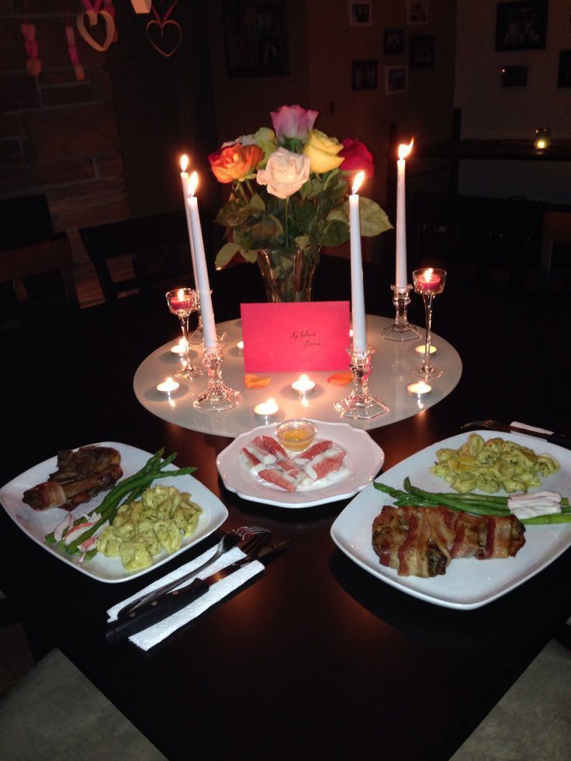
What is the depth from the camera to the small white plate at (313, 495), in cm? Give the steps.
Opposite edges: (218, 473), (384, 457)
Physical size across the view ≈ 25.0 cm
Size in the image = √((384 - 218)² + (473 - 457)²) = 167 px
Focal length ≈ 660 px
Distance = focal length × physical size / size in the image = 660 × 25.0 / 167 = 98.8 cm
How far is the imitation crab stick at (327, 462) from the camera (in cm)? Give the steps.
Opposite edges: (306, 475), (345, 453)
Physical size across the view ≈ 6.6 cm
Size in the image = √((345 - 306)² + (475 - 453)²) = 45 px
Distance = focal length × physical size / size in the image = 660 × 6.6 / 45 = 96.8 cm
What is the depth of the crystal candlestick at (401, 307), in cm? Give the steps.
Opposite edges: (407, 285), (407, 341)
Physical size across the view ≈ 12.8 cm
Size in the image = 341 - 285 = 56 px
Distance = focal length × physical size / size in the image = 660 × 12.8 / 56 = 150.9 cm
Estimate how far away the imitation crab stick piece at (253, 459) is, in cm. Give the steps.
Opposite edges: (241, 448), (260, 471)
Physical size across the view ≈ 4.4 cm
Size in the image = √((260 - 241)² + (471 - 448)²) = 30 px
Distance = focal length × physical size / size in the image = 660 × 4.4 / 30 = 96.8 cm
